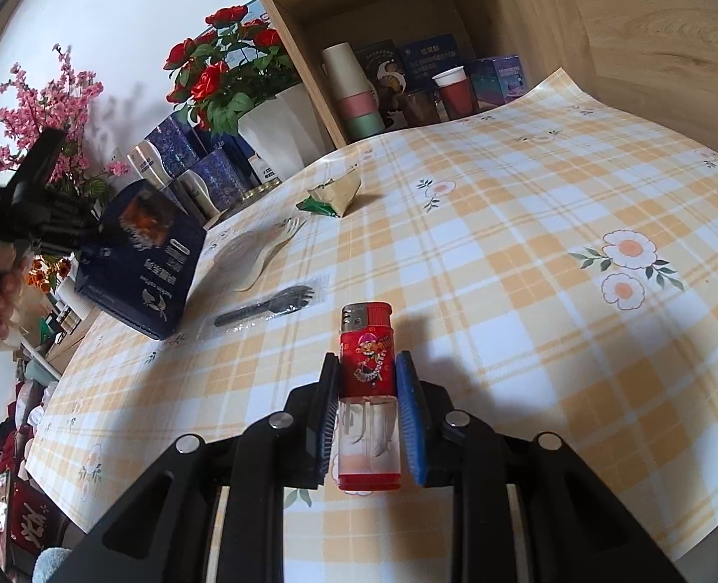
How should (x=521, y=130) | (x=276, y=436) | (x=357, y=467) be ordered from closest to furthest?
(x=276, y=436) → (x=357, y=467) → (x=521, y=130)

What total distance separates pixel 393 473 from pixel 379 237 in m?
0.190

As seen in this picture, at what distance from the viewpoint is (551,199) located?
19.4 centimetres

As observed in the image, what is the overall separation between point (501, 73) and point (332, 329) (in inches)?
24.41

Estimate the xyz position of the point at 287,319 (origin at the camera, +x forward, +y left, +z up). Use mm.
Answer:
(219, 52, -20)

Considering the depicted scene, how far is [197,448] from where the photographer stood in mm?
62

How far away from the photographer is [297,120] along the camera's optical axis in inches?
19.32

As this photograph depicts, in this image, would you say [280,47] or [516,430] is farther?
[280,47]

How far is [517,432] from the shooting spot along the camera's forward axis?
99mm

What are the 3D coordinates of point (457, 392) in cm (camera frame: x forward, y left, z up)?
(12.5, -4.3, -4.5)

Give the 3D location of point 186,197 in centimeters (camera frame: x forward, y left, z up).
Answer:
(74.5, 49.1, 26.4)

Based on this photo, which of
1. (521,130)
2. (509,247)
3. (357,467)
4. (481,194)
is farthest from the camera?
(521,130)

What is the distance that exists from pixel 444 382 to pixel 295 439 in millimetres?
80

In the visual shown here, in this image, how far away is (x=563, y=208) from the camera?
18.1 centimetres

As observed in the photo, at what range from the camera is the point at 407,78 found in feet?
1.927

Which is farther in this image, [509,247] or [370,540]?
[509,247]

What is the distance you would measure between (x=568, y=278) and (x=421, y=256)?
10.1 centimetres

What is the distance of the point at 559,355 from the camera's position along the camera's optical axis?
0.113 m

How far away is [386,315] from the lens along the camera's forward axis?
142 mm

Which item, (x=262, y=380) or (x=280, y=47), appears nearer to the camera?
(x=262, y=380)

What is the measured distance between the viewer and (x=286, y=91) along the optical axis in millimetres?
447

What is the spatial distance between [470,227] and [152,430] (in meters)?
0.295

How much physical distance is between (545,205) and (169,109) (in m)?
1.056
